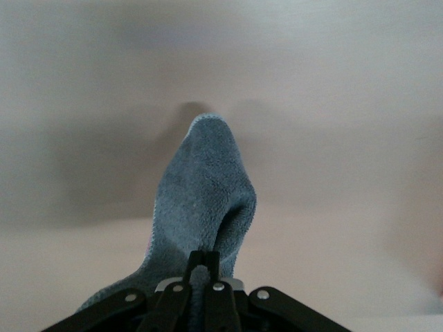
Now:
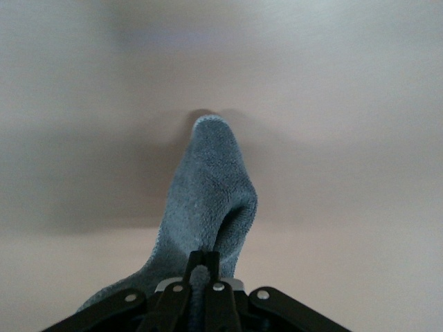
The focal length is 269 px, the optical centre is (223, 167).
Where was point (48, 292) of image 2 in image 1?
out of view
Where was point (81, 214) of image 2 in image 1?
[10, 212]
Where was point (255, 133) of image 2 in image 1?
[151, 131]
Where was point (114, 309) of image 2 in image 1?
on the gripper
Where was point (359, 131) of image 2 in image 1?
[245, 126]
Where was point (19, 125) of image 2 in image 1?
out of view
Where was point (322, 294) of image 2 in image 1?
[251, 280]
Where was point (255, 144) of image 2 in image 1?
[154, 141]
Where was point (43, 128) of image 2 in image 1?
out of view
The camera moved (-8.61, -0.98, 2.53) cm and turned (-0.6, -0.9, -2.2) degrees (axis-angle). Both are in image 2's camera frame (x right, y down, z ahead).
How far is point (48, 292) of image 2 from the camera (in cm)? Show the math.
Match in image 1: out of view, so can't triangulate
Depth by eye ≈ 33.7 cm
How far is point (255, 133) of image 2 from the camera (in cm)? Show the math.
Match in image 1: (151, 131)
Lens distortion: small
Without the rotation = (151, 131) rotated by (0.6, 0.9, 2.2) degrees = (157, 126)
Disparity in x = 157 − 255 = -98 px
Pixels from centre = 157 − 223 = -66 px
Depth = (focal length × move right − pixels from centre × move ahead) / disparity = (269 × (-8.61) − (-66) × 2.53) / (-98) = (-2316.09 − (-166.98)) / (-98) = -2149.11 / (-98) = 21.9 cm
